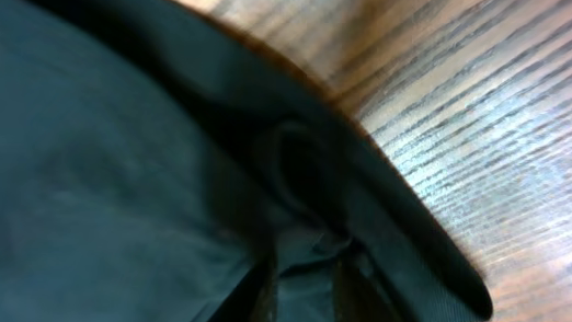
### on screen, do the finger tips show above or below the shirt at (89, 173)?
Below

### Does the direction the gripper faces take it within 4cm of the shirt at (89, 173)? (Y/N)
N

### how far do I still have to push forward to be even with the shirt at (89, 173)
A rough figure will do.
Approx. 3cm

